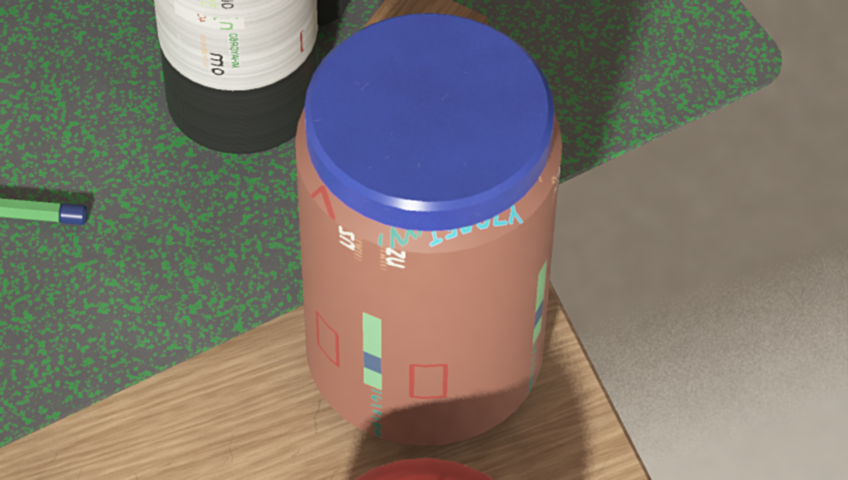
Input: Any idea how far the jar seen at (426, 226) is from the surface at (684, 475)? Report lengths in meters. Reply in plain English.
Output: About 1.129 m.
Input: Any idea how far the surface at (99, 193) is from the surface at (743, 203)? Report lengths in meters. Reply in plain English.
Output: About 1.131 m.
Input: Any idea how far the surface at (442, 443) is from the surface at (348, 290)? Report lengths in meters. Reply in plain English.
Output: About 0.091 m.
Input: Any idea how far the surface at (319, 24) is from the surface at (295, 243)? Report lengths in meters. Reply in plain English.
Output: About 0.105 m.
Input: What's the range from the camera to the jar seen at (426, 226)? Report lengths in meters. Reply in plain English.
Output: Depth: 0.796 m.
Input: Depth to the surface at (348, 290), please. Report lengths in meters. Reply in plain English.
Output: Estimated at 0.835 m.
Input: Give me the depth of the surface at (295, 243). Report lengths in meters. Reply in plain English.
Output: Approximately 0.957 m.
